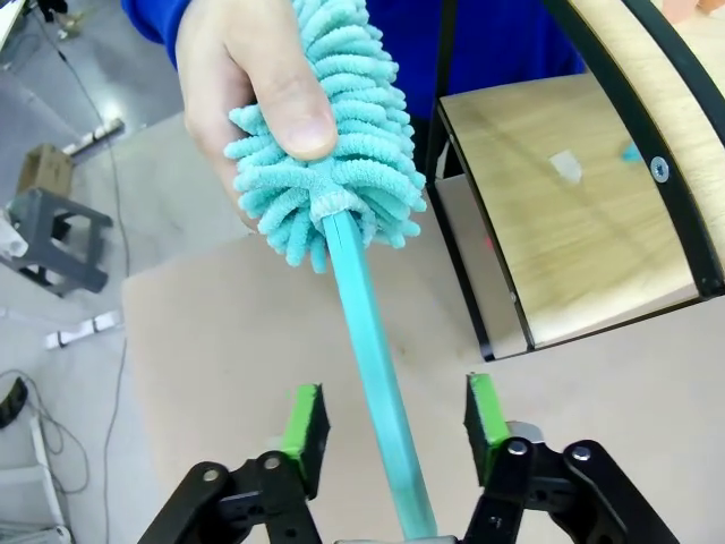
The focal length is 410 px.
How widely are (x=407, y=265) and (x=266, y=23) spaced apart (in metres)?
0.33

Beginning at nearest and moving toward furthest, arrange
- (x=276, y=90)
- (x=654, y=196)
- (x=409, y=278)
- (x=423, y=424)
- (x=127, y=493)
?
(x=276, y=90) → (x=654, y=196) → (x=423, y=424) → (x=409, y=278) → (x=127, y=493)

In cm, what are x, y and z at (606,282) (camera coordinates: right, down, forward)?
(16.7, 0.2, 25.2)

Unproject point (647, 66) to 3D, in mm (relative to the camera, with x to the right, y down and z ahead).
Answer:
(84, -64, 90)

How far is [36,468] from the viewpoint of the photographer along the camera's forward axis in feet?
3.95

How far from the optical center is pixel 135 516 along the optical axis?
1.20 meters

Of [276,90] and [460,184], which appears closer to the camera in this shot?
[276,90]

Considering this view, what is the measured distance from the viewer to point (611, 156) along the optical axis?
0.27 metres

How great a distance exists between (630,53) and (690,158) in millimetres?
37

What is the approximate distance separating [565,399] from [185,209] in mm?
1507

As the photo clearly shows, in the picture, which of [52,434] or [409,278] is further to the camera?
[52,434]

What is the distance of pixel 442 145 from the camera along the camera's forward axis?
37.5 centimetres

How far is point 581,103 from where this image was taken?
286 millimetres

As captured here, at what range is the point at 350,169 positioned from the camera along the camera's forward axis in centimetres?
13.6

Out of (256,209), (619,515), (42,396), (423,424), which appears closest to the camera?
(619,515)

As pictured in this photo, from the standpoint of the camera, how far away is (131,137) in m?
1.65

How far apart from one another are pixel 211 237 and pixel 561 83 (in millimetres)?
1383

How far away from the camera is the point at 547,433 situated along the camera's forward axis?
14.90 inches

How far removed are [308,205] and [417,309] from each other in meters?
0.29

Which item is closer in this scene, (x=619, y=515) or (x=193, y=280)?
(x=619, y=515)

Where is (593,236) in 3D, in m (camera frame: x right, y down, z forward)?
(0.160, -0.030, 0.260)

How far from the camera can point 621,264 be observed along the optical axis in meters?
0.25

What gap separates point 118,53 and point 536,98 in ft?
8.36
